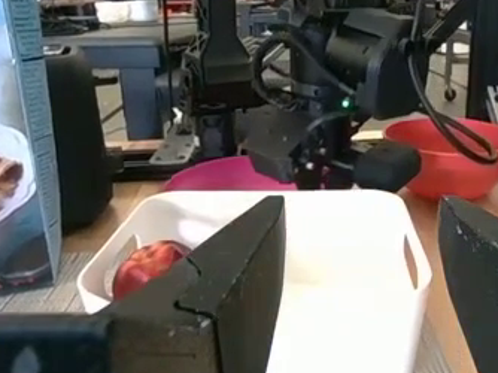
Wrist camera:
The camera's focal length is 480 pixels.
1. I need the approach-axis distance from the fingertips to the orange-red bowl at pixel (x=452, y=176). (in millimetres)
Roughly 360 millimetres.
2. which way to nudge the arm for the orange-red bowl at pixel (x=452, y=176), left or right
My answer: right.
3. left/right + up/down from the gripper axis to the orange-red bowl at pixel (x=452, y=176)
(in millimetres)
Shift 127 millimetres right and 161 millimetres down.
